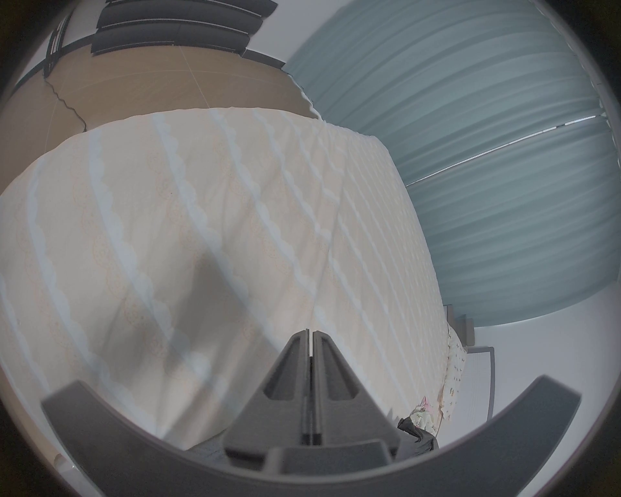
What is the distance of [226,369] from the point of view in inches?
4.99

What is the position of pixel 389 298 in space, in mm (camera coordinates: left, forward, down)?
(-194, 381, 122)

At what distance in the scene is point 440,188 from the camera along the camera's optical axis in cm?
104.7

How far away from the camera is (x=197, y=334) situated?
0.396ft

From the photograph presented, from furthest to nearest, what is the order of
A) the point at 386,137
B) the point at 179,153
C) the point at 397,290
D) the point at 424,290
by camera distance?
1. the point at 386,137
2. the point at 424,290
3. the point at 397,290
4. the point at 179,153

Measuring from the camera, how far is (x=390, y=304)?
14.96 inches

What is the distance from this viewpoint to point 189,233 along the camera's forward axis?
0.450 feet

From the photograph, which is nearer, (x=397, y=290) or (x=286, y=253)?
(x=286, y=253)

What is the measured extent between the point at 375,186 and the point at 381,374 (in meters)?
0.530

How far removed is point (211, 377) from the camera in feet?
0.379

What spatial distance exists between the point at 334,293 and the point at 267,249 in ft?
0.407

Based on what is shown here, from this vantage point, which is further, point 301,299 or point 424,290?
point 424,290

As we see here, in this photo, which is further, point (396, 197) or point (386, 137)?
point (386, 137)

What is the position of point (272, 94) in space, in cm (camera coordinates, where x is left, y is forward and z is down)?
(29.0, 100.3, -119.2)

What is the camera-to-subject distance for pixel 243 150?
19.4 centimetres

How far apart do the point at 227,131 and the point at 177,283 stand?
0.194 meters

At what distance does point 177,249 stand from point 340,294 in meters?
0.226

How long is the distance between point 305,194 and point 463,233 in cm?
151.4

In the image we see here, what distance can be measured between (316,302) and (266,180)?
0.178 m

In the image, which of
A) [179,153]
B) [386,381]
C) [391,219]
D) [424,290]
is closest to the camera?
[179,153]

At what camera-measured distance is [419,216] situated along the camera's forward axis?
4.132 feet

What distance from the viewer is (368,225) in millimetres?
390

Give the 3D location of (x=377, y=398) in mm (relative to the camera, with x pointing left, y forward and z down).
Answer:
(-142, 268, 316)
